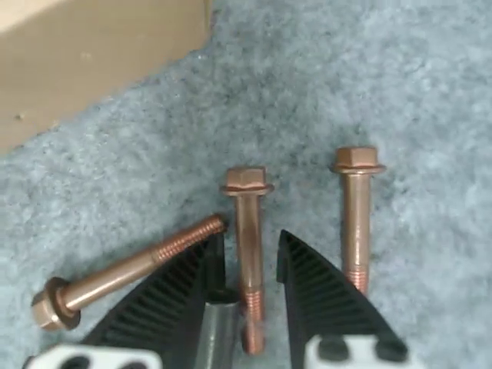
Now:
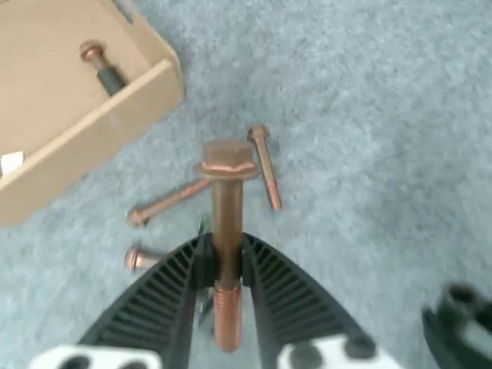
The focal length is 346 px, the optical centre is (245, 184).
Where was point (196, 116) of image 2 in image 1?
[225, 89]
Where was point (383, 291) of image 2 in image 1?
out of view
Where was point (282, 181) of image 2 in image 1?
[378, 266]
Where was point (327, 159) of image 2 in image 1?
[478, 237]
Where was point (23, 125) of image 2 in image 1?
out of view
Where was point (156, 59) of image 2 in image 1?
out of view
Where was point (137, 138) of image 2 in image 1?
[82, 116]
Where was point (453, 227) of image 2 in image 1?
out of view
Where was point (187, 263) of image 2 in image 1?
on the gripper
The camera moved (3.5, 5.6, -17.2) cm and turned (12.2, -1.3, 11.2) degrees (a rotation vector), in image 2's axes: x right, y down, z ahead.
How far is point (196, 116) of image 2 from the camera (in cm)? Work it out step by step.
In image 1: (225, 89)
Lens distortion: small
Without the rotation = (225, 89) rotated by (-12.2, 1.3, -11.2) degrees = (223, 169)
Shift in y = 169 - 116 = 53 px
Pixels from centre = 169 - 184 = -15 px
Depth = (focal length * move down - pixels from centre * move ahead) / shift = (346 * 5.6 - (-15) * (-17.2)) / 53 = (1937.6 - 258) / 53 = 1679.6 / 53 = 31.7 cm
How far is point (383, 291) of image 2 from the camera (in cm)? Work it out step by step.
In image 1: out of view, so can't triangulate
Depth: about 29.8 cm
